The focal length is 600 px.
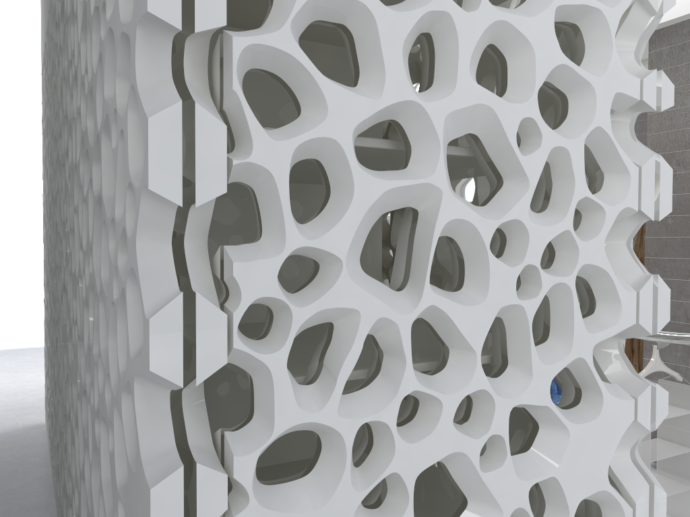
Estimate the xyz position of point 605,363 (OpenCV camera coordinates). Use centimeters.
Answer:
(67, 27, 154)

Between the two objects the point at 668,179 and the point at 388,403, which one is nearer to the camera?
the point at 388,403

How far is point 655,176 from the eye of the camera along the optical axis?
1516mm

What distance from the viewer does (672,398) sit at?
10.2 ft

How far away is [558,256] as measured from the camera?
4.46ft

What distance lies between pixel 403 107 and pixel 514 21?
33cm

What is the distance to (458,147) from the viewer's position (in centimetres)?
135

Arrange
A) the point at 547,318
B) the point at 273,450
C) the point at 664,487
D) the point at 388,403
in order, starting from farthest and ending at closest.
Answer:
the point at 664,487 → the point at 273,450 → the point at 547,318 → the point at 388,403

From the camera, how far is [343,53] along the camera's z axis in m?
2.09

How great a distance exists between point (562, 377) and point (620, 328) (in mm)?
180

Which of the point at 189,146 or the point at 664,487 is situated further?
the point at 664,487

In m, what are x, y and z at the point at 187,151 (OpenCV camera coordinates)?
(-0.26, -0.17, 0.97)

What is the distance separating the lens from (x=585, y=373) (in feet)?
4.52

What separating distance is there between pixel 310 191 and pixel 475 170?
62 centimetres

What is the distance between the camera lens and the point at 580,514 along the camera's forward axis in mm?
1602

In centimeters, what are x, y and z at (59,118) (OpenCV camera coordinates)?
(-145, -71, 303)

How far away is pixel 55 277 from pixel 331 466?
9.65 ft

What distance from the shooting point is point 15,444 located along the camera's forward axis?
477 cm

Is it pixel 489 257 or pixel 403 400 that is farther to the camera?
pixel 403 400

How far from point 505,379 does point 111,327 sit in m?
0.87

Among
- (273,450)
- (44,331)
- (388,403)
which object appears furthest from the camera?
(44,331)

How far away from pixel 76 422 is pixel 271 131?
1654mm

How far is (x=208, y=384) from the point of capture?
1.89 meters
